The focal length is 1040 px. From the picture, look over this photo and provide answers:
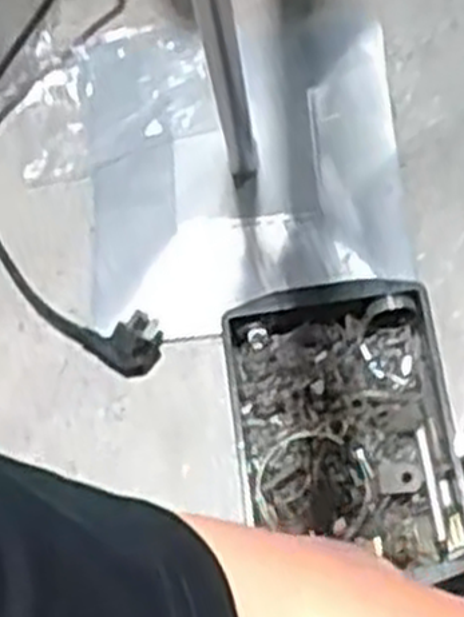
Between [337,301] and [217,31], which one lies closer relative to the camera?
[217,31]

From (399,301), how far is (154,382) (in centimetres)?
23.7

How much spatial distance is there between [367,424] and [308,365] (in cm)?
7.1

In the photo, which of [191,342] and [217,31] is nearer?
[217,31]

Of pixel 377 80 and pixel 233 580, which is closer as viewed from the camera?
pixel 233 580

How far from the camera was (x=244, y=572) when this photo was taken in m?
0.26

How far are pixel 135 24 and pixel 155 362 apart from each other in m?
0.38

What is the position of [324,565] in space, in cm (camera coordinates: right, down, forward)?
(2.4, 6.6, 26.7)

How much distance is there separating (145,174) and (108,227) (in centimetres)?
6.4

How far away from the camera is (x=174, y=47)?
1046 millimetres

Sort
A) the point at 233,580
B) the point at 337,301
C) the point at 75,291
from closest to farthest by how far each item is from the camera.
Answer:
the point at 233,580, the point at 337,301, the point at 75,291

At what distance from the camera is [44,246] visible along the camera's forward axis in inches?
39.20

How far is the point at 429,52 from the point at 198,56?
0.23 meters

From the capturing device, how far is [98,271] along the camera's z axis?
97.6 centimetres

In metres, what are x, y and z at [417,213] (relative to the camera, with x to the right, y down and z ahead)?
(0.178, -0.092, 0.979)

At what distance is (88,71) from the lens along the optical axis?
1.06 meters

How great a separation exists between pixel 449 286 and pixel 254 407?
0.22m

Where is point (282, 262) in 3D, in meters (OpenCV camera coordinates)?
(0.047, -0.043, 0.960)

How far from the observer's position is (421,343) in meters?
0.88

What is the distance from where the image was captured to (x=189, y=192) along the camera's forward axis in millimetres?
993

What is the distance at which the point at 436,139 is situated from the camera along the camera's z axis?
3.271ft

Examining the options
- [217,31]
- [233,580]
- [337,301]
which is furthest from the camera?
[337,301]

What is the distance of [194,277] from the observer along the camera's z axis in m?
0.96
